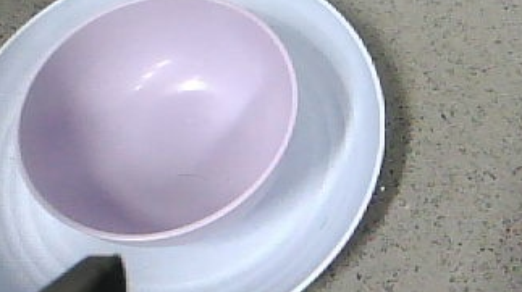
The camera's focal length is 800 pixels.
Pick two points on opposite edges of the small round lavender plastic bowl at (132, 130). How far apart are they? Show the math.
Physical span ≈ 13.0 cm
Endpoints: (27, 183), (287, 53)
Apparent span = √((287 − 27)² + (183 − 53)²) = 291 px
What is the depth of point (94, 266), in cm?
11.0
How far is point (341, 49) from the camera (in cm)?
42.4
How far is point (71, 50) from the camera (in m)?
0.400
